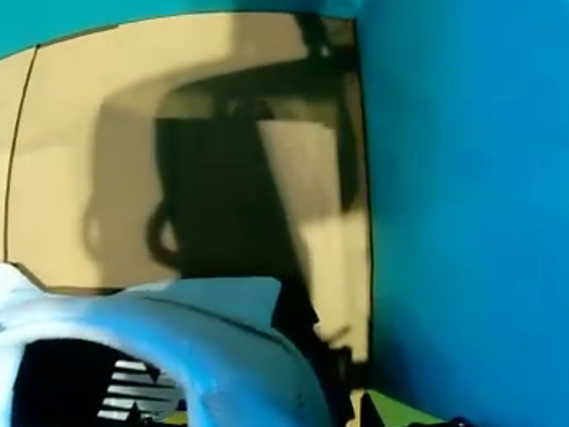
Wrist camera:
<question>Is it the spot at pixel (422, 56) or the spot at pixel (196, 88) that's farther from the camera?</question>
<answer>The spot at pixel (196, 88).</answer>
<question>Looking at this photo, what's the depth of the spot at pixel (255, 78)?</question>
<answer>Approx. 17.8 centimeters.</answer>
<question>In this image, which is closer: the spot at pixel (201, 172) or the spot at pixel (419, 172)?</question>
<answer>The spot at pixel (419, 172).</answer>
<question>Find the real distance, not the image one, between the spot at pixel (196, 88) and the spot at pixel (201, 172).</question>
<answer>Approx. 4.9 centimeters.</answer>
